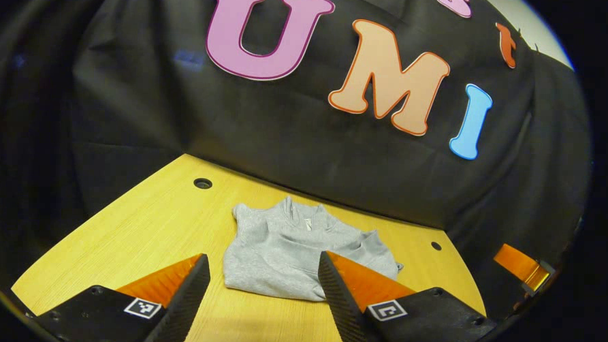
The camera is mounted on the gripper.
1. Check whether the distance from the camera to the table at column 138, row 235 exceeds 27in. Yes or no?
No
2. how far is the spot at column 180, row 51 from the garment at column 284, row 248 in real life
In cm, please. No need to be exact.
64cm
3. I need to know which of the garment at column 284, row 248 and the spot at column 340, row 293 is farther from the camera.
The garment at column 284, row 248
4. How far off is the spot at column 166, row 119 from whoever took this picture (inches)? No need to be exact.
21in
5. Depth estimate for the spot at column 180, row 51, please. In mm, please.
447mm
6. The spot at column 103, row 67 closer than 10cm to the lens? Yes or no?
No
